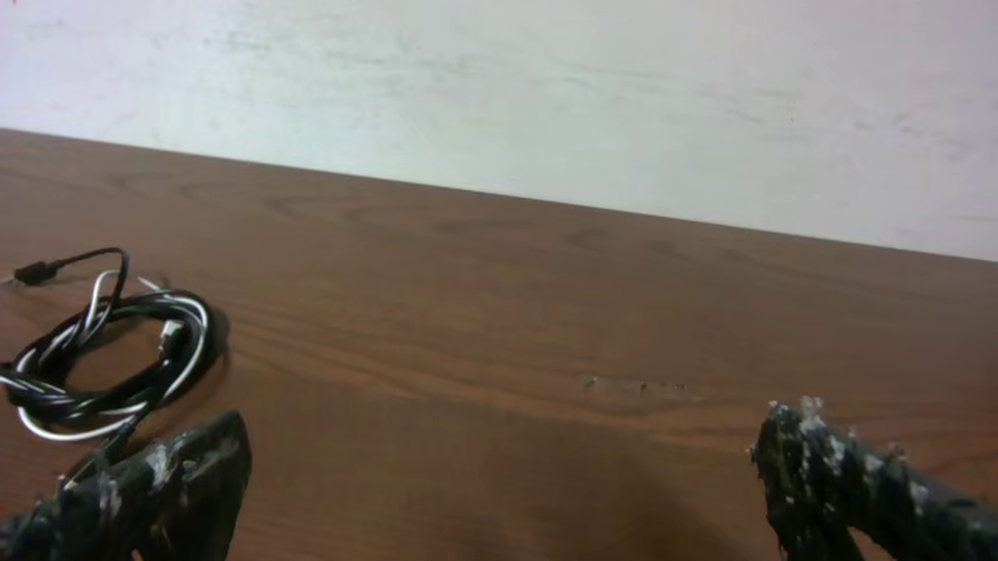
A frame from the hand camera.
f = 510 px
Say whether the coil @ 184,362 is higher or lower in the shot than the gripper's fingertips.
Higher.
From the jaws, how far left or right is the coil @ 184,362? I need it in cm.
Left 19.5 centimetres.
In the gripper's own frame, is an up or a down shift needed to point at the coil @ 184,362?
Down.
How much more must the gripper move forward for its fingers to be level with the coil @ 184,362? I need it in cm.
Around 19.1 centimetres.
